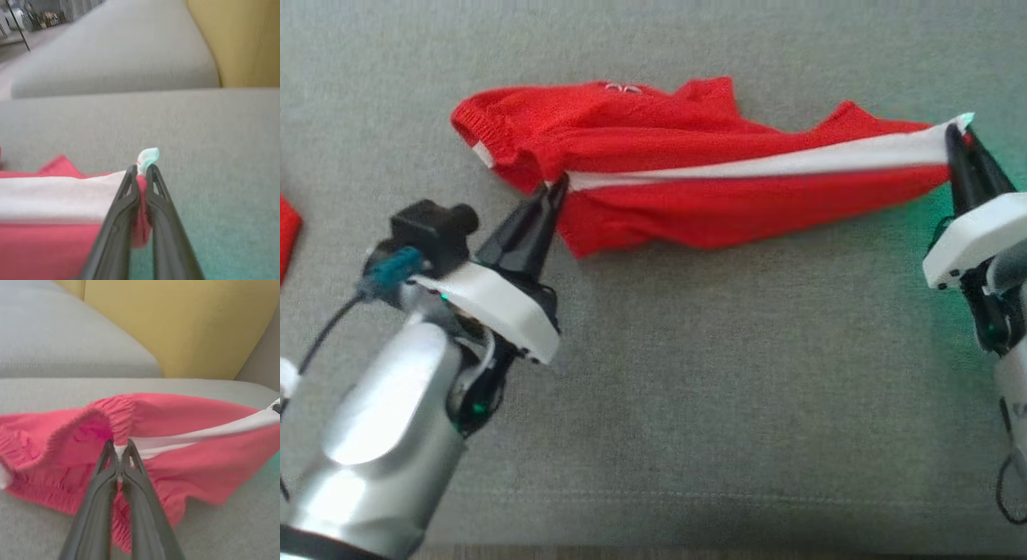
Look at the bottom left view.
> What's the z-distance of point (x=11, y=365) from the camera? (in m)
0.407 meters.
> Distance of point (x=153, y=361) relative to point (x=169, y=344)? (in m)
0.095 meters.
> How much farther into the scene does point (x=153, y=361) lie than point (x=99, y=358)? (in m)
0.125 meters.
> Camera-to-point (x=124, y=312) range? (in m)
0.898 meters.
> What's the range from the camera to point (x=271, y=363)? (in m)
0.731 meters.
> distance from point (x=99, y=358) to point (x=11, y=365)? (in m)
0.224 meters.
